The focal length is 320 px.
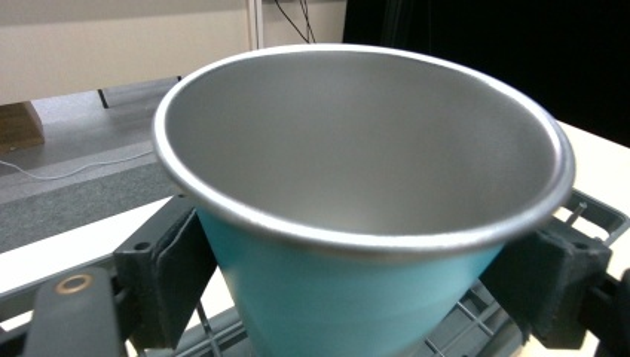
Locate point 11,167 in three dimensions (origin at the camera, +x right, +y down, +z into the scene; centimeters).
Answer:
(-128.3, -4.9, 135.1)

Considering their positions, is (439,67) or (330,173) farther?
(330,173)

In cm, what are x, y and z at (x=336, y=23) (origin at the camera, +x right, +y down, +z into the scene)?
(10.7, -78.3, 161.5)

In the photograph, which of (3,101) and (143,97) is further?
(143,97)

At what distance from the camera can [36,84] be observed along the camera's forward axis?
113.6 centimetres

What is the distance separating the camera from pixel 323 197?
136mm

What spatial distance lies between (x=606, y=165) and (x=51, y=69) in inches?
59.87

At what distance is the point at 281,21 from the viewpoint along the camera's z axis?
1490 millimetres

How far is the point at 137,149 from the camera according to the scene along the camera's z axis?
1502mm

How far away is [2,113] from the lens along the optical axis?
53.65 inches

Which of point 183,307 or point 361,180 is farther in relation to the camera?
point 361,180

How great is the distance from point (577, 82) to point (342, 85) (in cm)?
98.6

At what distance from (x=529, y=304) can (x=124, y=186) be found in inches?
57.99

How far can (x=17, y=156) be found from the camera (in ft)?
4.621

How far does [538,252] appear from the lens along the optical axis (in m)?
0.071

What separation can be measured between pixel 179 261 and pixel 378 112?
8.0cm

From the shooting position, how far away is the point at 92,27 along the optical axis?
1.112 metres
